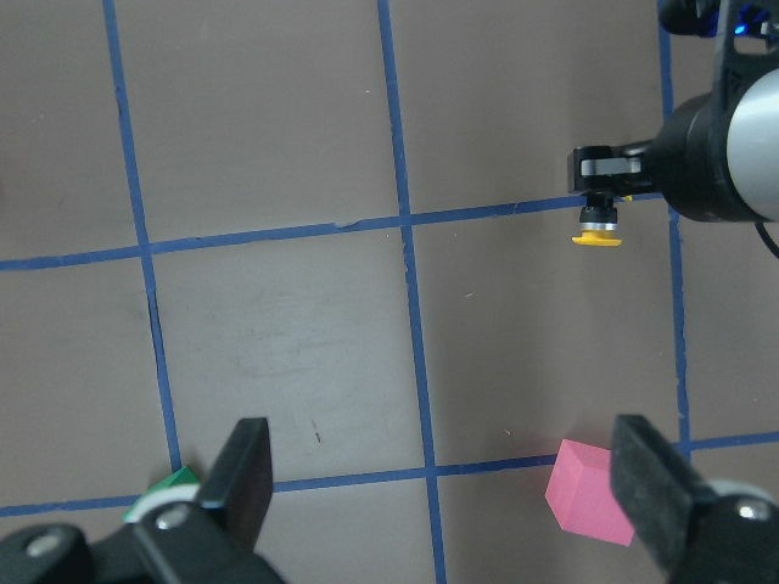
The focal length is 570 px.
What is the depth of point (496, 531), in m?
0.541
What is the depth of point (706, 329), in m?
0.518
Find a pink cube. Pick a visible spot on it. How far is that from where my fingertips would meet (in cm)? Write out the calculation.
Where the fingertips would meet: pixel (440, 428), depth: about 15.9 cm
Pink cube: pixel (586, 507), depth: about 47.1 cm
Forward = object depth - fingertip depth = 47.1 - 15.9 = 31.2 cm
Right of the fingertips: about 14.4 cm
Down from the fingertips: about 14.2 cm
Straight-line distance = sqrt(forward^2 + right^2 + down^2) = sqrt(31.2^2 + 14.4^2 + 14.2^2) = 37.2 cm
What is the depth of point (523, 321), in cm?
51.9
